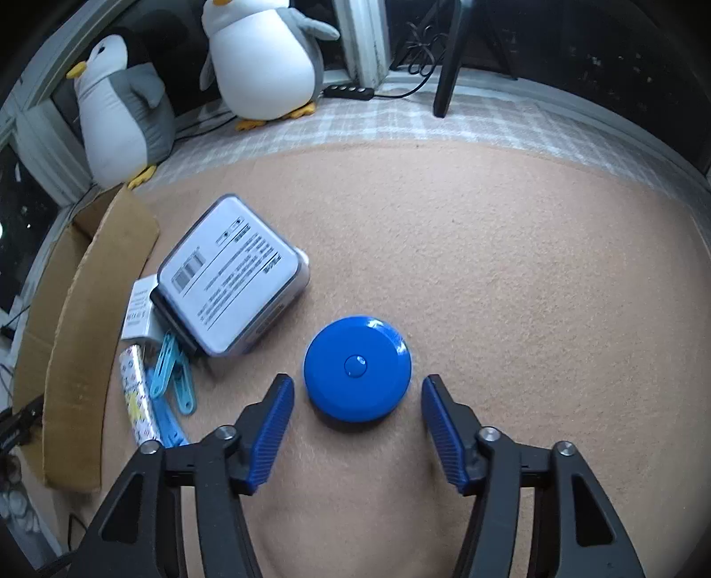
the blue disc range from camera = 109 mm
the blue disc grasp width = 44 mm
